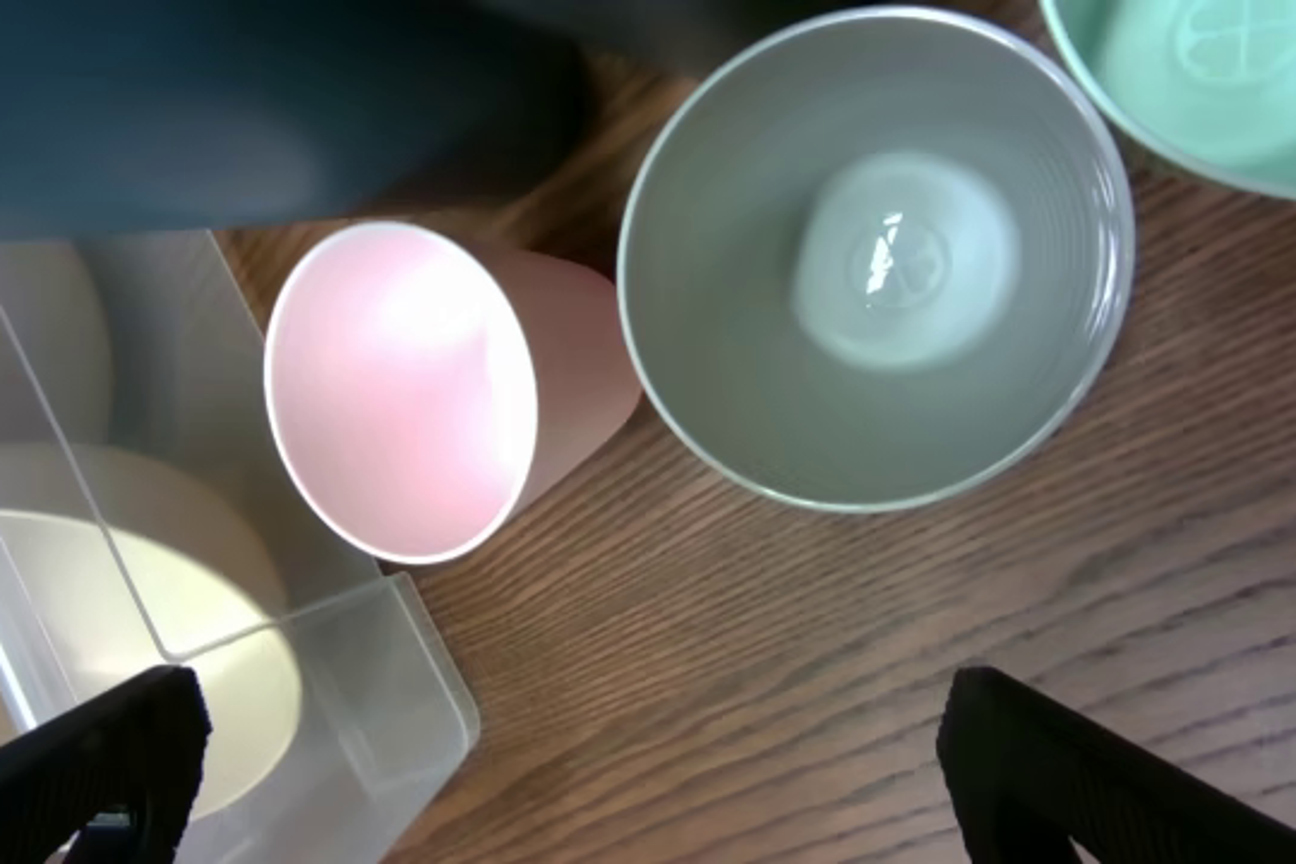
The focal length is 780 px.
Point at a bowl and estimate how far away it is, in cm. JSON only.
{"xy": [874, 262], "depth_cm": 19.2}
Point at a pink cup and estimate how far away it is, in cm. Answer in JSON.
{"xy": [454, 382], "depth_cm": 22.2}
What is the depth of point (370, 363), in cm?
20.0
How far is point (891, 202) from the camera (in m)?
0.19
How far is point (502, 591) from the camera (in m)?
0.27
